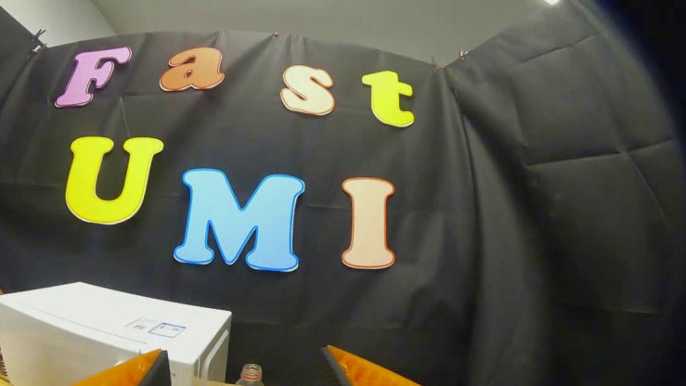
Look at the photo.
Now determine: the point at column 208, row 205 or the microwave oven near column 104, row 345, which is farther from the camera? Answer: The point at column 208, row 205
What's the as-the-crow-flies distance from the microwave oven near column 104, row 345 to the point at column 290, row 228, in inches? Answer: 24.0 inches
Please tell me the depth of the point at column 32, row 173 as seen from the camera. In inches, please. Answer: 23.2 inches
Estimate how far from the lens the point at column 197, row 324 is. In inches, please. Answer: 16.8 inches
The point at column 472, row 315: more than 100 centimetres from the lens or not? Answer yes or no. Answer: No
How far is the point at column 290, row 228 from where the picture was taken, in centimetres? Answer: 82.6 centimetres
